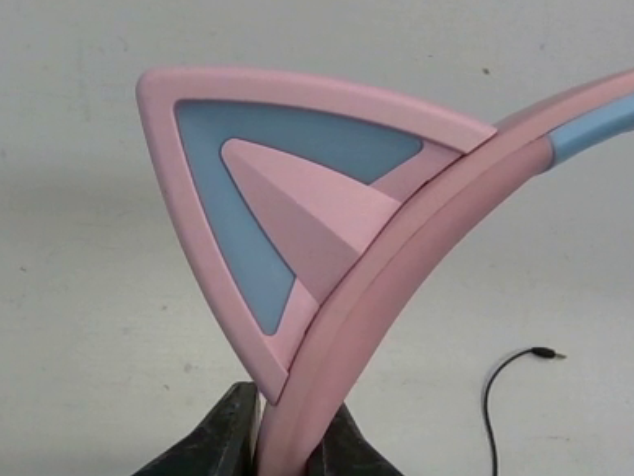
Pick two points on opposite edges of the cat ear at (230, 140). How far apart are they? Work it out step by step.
True size ≈ 4.1 cm
Edges: (147, 73), (365, 250)
Size in the image = √((365 - 147)² + (250 - 73)²) = 281 px
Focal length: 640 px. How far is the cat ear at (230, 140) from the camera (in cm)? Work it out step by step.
Distance from the camera = focal length · true size / size in the image = 640 · 4.1 / 281 = 9.3 cm
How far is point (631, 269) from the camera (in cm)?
58.2
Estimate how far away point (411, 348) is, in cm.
50.0
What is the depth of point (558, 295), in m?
0.55
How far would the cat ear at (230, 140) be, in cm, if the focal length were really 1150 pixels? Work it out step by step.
Distance from the camera = focal length · true size / size in the image = 1150 · 4.1 / 281 = 16.8 cm
